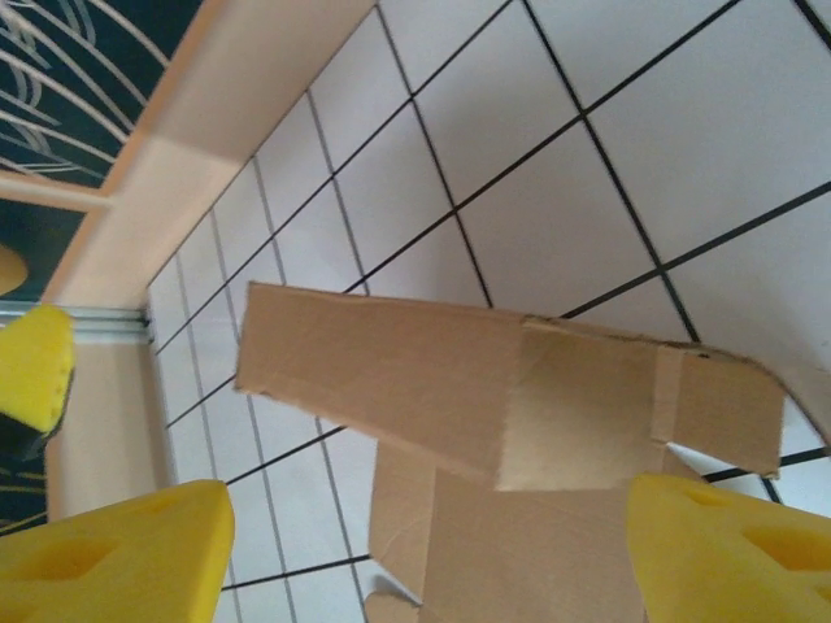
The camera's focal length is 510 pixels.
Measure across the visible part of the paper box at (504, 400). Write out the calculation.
Real size ≈ 23.3 cm
Edges: (241, 358), (778, 445)
Apparent size = sqrt((778 - 241)^2 + (445 - 358)^2) = 544 px
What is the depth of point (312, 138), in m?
0.460
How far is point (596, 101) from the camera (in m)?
0.284
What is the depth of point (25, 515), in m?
0.594
